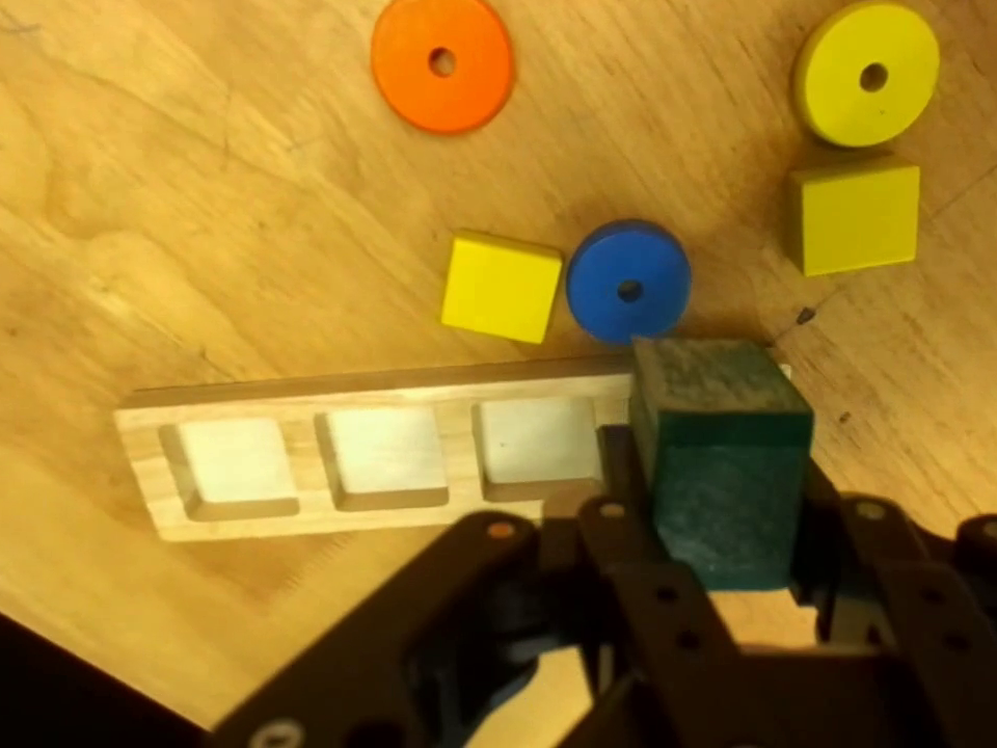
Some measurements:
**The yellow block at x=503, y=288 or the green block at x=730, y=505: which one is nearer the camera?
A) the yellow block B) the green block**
B)

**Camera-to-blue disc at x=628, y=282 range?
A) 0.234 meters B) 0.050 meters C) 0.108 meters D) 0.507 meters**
A)

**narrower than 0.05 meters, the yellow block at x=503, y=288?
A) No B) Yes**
B)

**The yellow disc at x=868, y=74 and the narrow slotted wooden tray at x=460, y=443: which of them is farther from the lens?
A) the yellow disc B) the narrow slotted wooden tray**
B)

